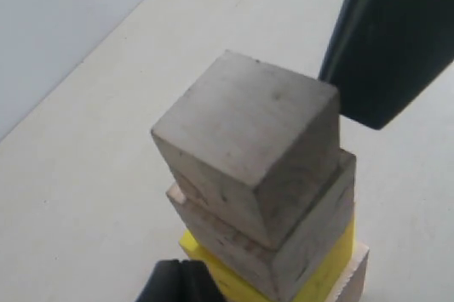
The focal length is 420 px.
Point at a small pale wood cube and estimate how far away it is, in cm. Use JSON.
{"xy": [246, 141], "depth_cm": 11.1}
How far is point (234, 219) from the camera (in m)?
0.134
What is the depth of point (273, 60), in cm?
45.0
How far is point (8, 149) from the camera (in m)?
0.493
